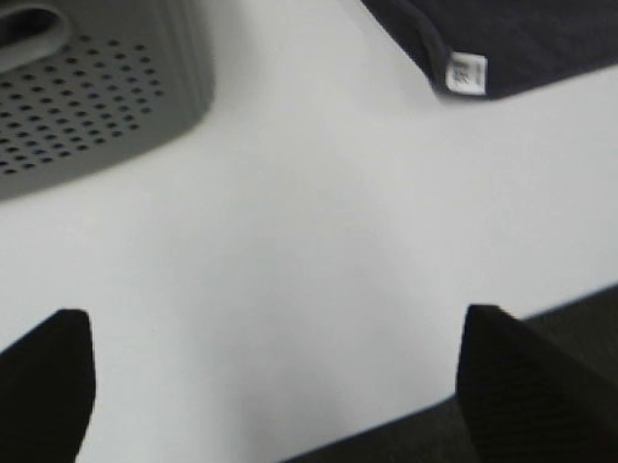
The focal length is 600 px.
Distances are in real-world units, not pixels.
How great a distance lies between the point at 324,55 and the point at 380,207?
114 millimetres

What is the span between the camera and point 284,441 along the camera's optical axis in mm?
318

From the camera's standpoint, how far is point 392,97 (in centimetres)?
38.7

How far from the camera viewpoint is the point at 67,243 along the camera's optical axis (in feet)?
1.151

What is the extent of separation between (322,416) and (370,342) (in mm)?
46

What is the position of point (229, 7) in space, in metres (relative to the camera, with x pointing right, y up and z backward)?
(-0.055, 0.156, -0.408)

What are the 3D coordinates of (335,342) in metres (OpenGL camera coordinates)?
(0.014, -0.060, -0.335)

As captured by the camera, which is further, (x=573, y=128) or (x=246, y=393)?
(x=573, y=128)

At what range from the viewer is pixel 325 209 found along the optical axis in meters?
0.361

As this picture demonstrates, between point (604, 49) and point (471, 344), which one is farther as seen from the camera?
point (604, 49)

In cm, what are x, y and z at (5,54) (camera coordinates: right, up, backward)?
(-12.7, 7.4, -24.2)

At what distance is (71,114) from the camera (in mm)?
300

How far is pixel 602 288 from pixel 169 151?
0.871ft

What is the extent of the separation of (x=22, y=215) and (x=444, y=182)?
256 millimetres

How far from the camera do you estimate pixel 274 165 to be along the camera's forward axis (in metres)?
0.370

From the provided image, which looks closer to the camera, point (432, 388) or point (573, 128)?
point (432, 388)

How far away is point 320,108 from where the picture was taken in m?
0.384

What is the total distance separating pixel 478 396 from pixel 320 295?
0.752ft

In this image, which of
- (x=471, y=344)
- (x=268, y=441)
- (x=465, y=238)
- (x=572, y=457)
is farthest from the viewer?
(x=465, y=238)

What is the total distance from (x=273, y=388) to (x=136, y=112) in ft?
0.550

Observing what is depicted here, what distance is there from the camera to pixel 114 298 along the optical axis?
0.341 m

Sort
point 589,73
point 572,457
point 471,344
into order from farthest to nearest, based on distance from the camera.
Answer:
point 589,73, point 471,344, point 572,457

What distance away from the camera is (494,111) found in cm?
38.5
